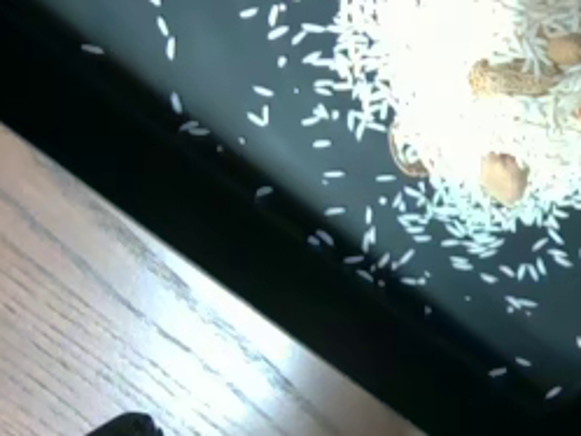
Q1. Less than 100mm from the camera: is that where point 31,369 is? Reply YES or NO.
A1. NO.

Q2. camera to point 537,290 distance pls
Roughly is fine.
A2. 244mm.

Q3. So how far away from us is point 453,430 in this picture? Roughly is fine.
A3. 231mm.

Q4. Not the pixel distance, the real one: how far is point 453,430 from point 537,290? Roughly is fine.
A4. 53mm.

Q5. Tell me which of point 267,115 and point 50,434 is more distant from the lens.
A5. Point 50,434.

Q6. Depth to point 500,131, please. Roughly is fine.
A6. 227mm.

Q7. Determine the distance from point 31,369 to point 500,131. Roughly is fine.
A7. 189mm.

